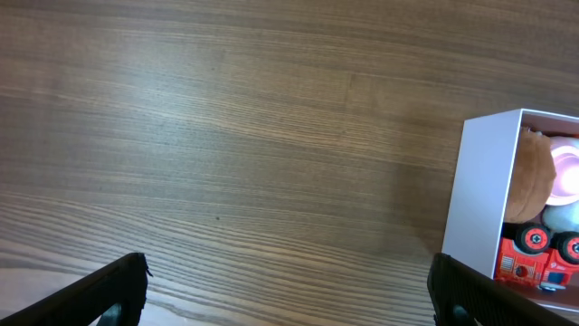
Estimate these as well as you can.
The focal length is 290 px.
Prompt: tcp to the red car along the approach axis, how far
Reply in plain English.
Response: 17.0 cm more.

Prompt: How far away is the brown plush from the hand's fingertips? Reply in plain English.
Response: Estimated at 31.6 cm.

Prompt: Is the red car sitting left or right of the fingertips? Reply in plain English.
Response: From what I can see, right.

